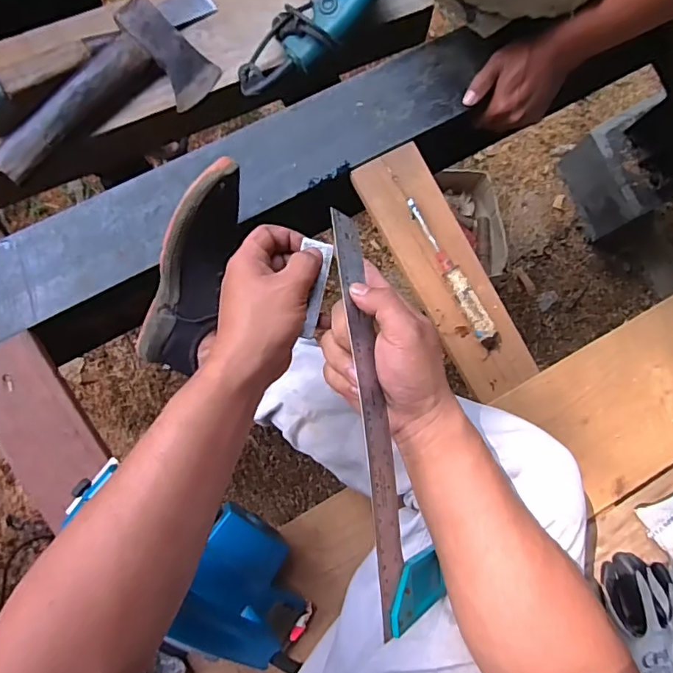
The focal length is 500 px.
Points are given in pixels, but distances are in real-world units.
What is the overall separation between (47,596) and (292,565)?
0.318 meters

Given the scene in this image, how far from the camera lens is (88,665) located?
274 millimetres

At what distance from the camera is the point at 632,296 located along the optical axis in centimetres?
167.7

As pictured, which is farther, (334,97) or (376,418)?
(334,97)

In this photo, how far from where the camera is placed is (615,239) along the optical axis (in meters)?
1.704

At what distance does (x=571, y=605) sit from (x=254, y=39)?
730 mm

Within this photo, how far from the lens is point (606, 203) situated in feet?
5.019

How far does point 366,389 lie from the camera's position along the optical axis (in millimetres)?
351

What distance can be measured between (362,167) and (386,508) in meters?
0.447

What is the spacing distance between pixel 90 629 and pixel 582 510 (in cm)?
36.1

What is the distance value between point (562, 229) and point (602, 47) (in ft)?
3.723

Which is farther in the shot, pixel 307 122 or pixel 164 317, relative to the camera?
pixel 307 122

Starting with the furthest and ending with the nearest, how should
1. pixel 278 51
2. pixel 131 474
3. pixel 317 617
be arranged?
pixel 278 51 → pixel 317 617 → pixel 131 474

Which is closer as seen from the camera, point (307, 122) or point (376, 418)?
point (376, 418)

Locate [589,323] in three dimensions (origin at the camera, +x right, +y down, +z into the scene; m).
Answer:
(0.864, -0.040, 1.646)

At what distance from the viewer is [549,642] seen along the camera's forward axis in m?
0.304

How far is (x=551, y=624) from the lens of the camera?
0.308 metres

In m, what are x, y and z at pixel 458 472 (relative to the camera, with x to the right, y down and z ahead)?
(0.090, 0.099, 0.349)

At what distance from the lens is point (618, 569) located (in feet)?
1.713

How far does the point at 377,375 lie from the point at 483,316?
29.0cm

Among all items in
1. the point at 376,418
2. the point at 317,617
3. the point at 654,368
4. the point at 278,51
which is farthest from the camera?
the point at 278,51

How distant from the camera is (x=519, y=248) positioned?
64.74 inches

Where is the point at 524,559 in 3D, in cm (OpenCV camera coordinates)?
(13.2, 15.6, 32.7)
